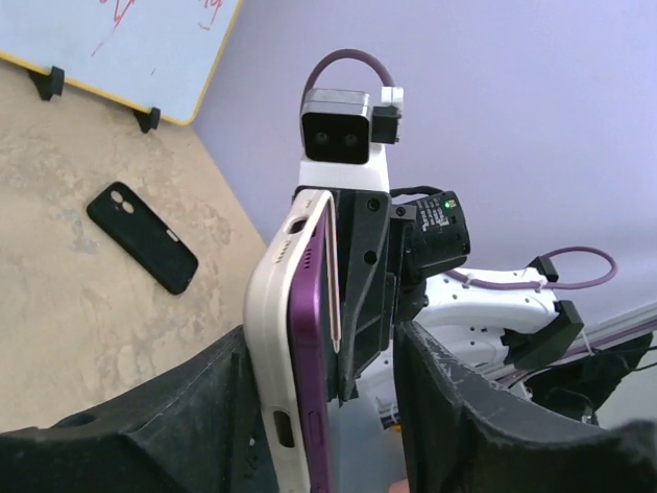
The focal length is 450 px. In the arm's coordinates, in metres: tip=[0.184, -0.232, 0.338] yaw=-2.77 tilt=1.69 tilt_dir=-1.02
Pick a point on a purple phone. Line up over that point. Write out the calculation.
Purple phone: at (311, 313)
Where the gripper would land: left of the image
Error right in the image ≈ -0.022 m, ignoring height (the point only appears right of the landing spot because of the viewpoint)
Error up in the image ≈ -0.018 m
Image right, in the arm's axes = (cos(yaw), sin(yaw)) = (cos(-2.77), sin(-2.77)) = (-0.932, -0.363)
Image up, in the arm's axes = (-sin(yaw), cos(yaw)) = (0.363, -0.932)
Move = error right · image right + error up · image up = -0.022 · (-0.932, -0.363) + (-0.018) · (0.363, -0.932) = (0.014, 0.025) m
Goal = tip + move = (0.184, -0.232) + (0.014, 0.025) = (0.198, -0.207) m
Length of the move = √(0.014² + 0.025²) = 0.029 m
Lined up before moving (within 0.02 m)? 0.029 ≥ 0.02, so no
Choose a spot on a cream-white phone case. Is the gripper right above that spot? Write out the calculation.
Cream-white phone case: at (269, 303)
Where the gripper would land: left of the image
Error right in the image ≈ -0.030 m, ignoring height (the point only appears right of the landing spot because of the viewpoint)
Error up in the image ≈ -0.017 m
Image right, in the arm's axes = (cos(yaw), sin(yaw)) = (cos(-2.77), sin(-2.77)) = (-0.932, -0.363)
Image up, in the arm's axes = (-sin(yaw), cos(yaw)) = (0.363, -0.932)
Move = error right · image right + error up · image up = -0.030 · (-0.932, -0.363) + (-0.017) · (0.363, -0.932) = (0.022, 0.027) m
Goal = tip + move = (0.184, -0.232) + (0.022, 0.027) = (0.206, -0.205) m
Length of the move = √(0.022² + 0.027²) = 0.035 m
Lined up (within 0.02 m)? 0.035 ≥ 0.02, so no
